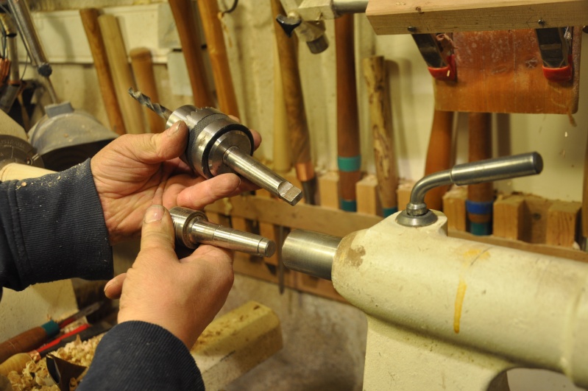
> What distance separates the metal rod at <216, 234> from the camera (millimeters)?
724 millimeters.
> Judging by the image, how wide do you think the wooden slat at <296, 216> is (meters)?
0.036 meters.
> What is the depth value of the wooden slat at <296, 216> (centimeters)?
121.7 centimeters.
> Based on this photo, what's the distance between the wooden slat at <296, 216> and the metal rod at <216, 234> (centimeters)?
49.9 centimeters.
